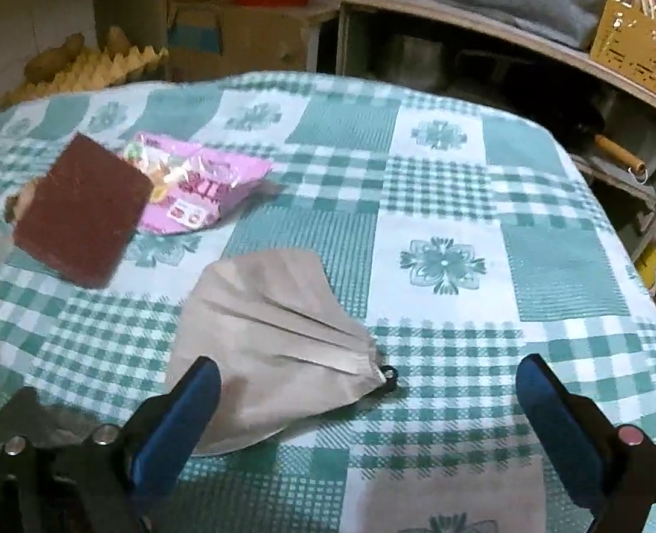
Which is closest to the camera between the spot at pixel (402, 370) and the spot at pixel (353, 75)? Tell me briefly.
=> The spot at pixel (402, 370) is nearer the lens.
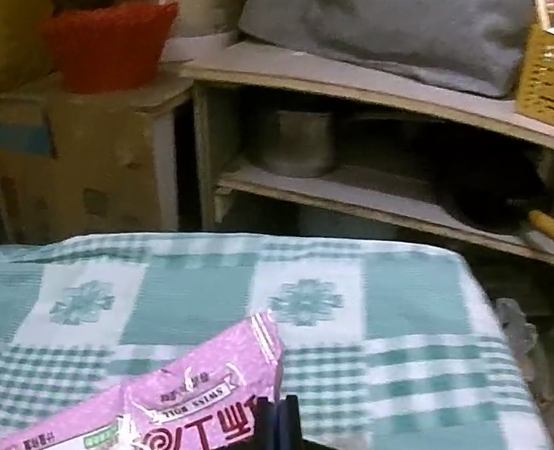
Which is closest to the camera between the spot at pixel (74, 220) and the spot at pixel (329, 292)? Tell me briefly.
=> The spot at pixel (329, 292) is nearer the lens.
